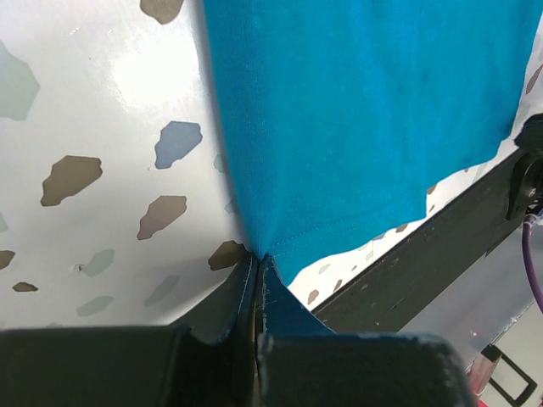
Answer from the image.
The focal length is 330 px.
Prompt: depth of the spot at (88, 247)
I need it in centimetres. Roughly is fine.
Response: It's roughly 11 centimetres from the lens.

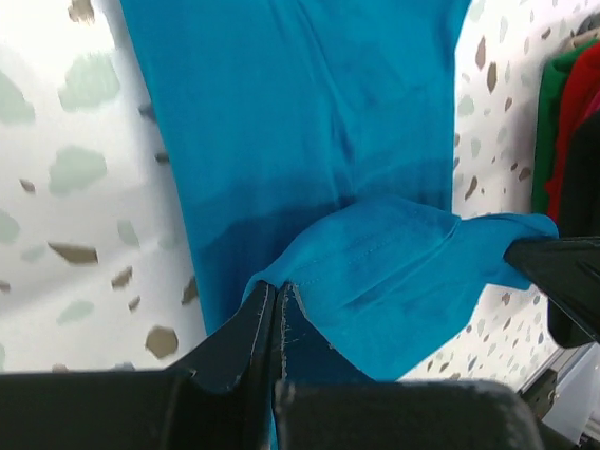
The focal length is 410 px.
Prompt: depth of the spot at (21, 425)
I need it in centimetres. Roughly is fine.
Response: It's roughly 3 centimetres from the lens.

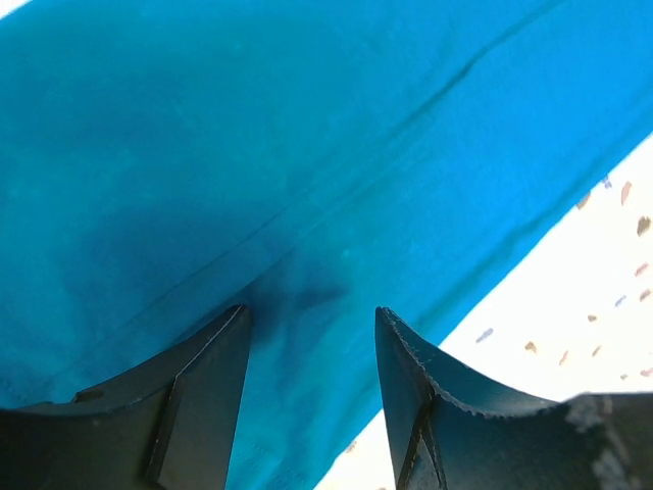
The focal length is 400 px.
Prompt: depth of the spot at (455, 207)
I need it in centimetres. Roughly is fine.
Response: It's roughly 18 centimetres from the lens.

